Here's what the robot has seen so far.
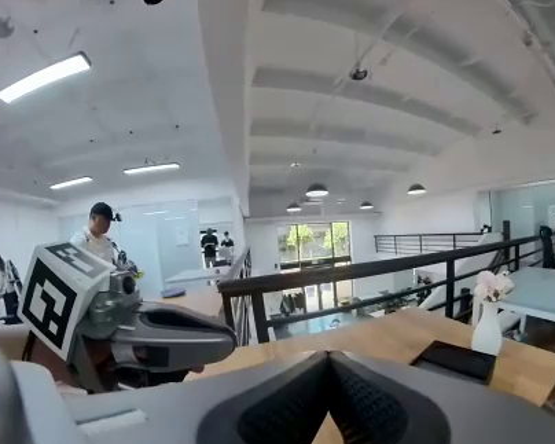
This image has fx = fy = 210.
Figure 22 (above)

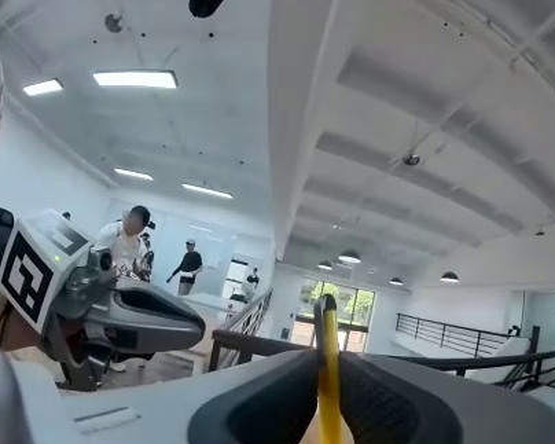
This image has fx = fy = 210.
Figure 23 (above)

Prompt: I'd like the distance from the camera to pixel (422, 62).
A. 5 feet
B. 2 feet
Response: A. 5 feet

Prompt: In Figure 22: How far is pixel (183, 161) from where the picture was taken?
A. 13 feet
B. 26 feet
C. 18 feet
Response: C. 18 feet

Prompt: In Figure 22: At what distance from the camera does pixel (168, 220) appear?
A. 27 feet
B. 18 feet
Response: B. 18 feet

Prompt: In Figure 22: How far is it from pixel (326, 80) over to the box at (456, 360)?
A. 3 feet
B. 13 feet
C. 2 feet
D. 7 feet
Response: B. 13 feet

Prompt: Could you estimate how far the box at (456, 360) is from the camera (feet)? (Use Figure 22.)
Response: 1 foot

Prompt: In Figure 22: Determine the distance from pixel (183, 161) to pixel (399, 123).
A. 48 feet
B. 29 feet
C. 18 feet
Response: C. 18 feet

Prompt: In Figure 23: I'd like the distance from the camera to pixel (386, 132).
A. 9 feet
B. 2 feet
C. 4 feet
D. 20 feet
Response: A. 9 feet

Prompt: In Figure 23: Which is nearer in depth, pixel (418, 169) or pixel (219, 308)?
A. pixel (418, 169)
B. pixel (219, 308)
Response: B. pixel (219, 308)

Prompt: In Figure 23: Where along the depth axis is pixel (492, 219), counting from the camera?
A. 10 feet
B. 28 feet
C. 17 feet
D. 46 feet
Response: A. 10 feet

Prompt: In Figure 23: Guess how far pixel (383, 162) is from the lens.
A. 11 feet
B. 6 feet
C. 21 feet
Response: A. 11 feet

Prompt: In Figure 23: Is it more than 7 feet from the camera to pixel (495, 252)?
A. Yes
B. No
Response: A. Yes

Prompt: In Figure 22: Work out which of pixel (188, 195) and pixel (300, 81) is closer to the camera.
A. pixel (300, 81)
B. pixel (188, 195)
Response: A. pixel (300, 81)

